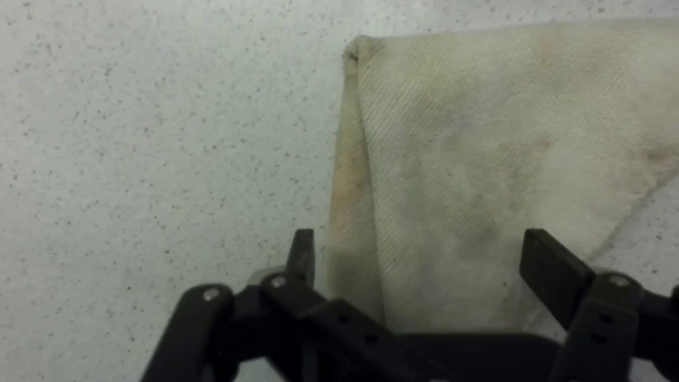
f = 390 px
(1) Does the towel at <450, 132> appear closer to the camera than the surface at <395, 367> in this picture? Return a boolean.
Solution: false
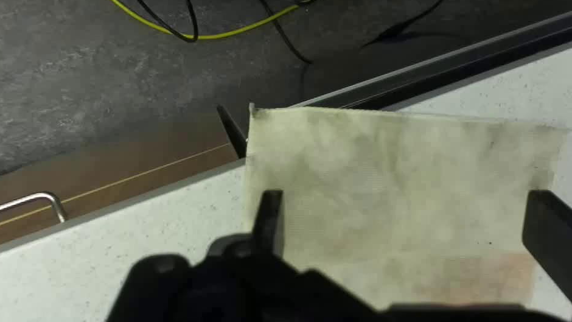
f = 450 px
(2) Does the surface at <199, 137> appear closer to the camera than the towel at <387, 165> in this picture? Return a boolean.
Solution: false
